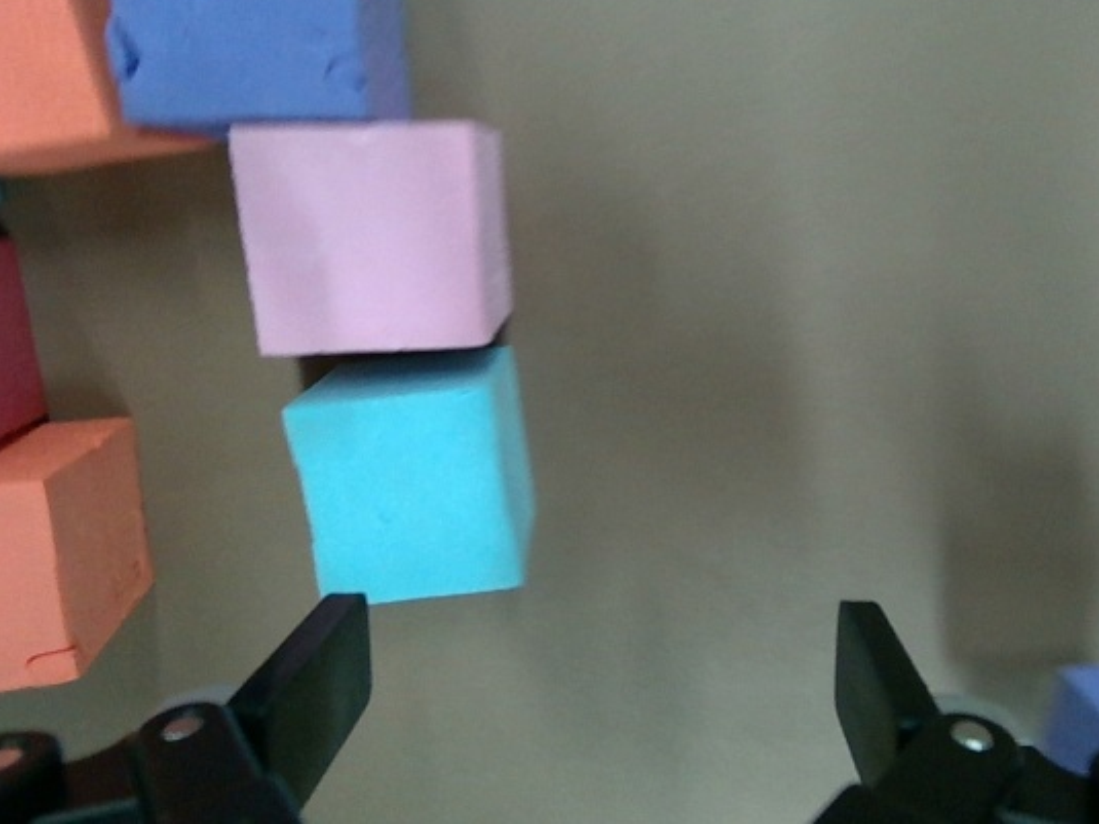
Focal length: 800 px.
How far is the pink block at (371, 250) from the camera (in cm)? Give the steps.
True size: about 5.7 cm
Opposite edges: (367, 123), (375, 349)
Size in pixels = sqrt((375 - 367)^2 + (349 - 123)^2) = 226 px
Depth = focal length * true size / size in pixels = 800 * 5.7 / 226 = 20.2 cm
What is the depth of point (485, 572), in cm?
21.8
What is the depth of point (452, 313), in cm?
20.8
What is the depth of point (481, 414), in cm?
21.1
